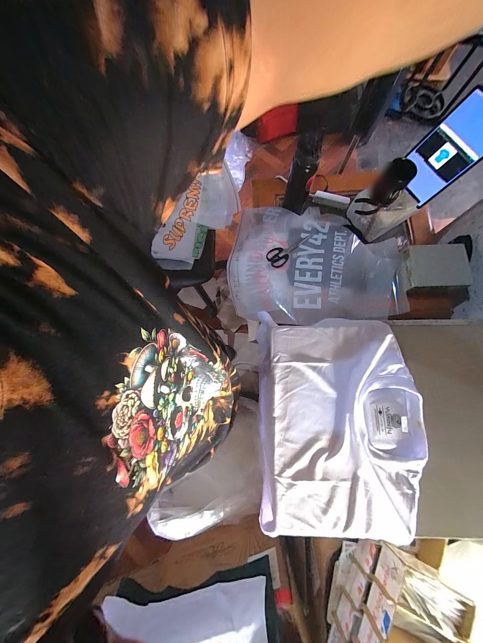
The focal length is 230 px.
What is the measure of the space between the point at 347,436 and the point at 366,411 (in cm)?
6.2

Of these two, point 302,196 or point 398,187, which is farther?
point 302,196

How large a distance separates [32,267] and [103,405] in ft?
0.35

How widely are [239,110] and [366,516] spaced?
59.5 cm

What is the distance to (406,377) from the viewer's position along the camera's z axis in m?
0.45

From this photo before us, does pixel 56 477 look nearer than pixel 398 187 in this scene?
Yes

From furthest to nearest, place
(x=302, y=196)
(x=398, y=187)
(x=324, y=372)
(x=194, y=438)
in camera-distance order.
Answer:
(x=302, y=196) > (x=398, y=187) > (x=324, y=372) > (x=194, y=438)

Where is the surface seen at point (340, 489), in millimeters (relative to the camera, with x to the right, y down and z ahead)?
(184, 310, 426)

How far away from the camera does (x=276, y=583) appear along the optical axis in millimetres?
641

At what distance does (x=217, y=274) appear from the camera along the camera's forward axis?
1.41 metres

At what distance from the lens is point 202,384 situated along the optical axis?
33.5 cm

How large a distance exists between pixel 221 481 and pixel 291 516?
2.193 feet

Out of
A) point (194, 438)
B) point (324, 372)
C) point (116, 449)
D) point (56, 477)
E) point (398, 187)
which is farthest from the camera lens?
point (398, 187)

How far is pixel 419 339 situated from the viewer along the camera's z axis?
516 millimetres

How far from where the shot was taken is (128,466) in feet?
0.64

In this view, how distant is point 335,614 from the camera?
0.56m

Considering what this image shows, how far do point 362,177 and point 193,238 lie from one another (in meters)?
0.74

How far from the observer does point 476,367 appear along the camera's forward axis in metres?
0.50

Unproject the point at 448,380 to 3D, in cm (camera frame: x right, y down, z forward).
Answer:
(45.1, 12.9, 50.1)

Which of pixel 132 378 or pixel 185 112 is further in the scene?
pixel 132 378

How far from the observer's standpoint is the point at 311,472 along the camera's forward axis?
0.43m

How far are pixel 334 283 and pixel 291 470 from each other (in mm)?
542

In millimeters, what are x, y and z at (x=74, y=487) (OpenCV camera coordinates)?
(-116, 116, 161)
